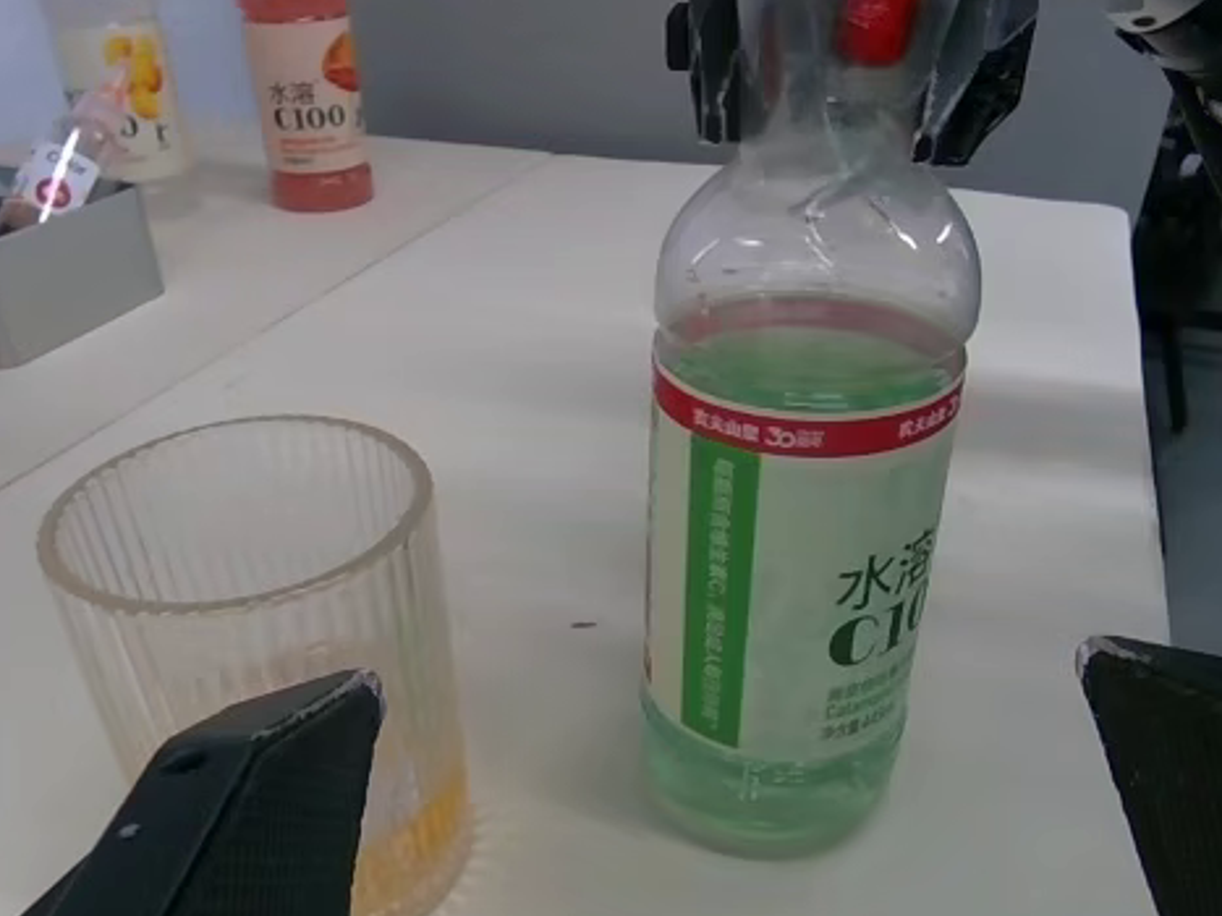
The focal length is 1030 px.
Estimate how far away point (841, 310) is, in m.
0.17
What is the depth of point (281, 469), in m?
0.22
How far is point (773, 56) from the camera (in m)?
0.17
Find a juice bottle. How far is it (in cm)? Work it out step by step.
Position in the image: (299, 32)
Edge pixels: (257, 94), (357, 77)
Size in the image = sqrt((357 - 257)^2 + (94 - 77)^2) = 101 px
Real size: about 6.0 cm
Distance from the camera = focal length * real size / size in the image = 1030 * 6.0 / 101 = 61.2 cm
